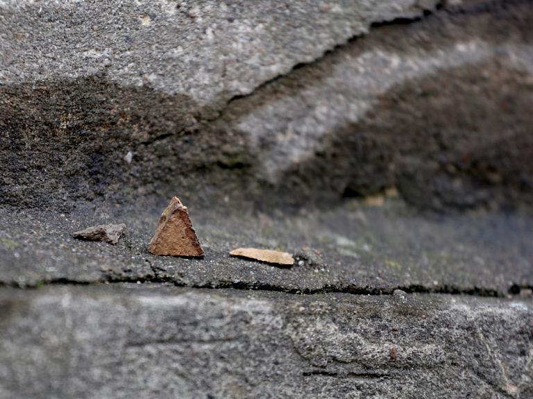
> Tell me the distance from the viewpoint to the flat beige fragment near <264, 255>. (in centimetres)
Roughly 28.6 cm from the viewpoint.
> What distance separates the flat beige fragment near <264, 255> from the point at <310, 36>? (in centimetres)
Looks like 10.2 cm.
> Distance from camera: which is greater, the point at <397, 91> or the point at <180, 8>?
The point at <397, 91>.
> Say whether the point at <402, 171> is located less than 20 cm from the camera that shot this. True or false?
false
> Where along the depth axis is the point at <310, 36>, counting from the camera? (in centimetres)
Maybe 32.5 cm.
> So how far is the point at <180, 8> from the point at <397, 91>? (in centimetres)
~11.4 cm
